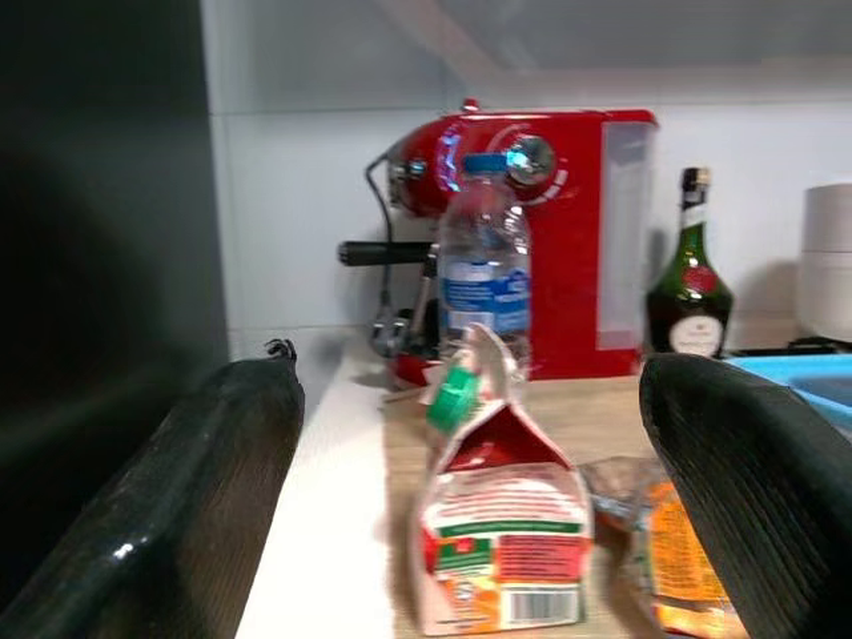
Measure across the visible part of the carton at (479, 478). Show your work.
Real span ≈ 5.9 cm
Edge pixels: (425, 484), (575, 470)
Apparent span = sqrt((575 - 425)^2 + (484 - 470)^2) = 151 px
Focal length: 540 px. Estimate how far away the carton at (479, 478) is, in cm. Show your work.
Depth = focal length * real span / apparent span = 540 * 5.9 / 151 = 21.1 cm
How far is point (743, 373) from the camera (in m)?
0.081
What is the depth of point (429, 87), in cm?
67.1
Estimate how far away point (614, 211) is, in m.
0.505
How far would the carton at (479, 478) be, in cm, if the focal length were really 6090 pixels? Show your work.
Depth = focal length * real span / apparent span = 6090 * 5.9 / 151 = 238.0 cm
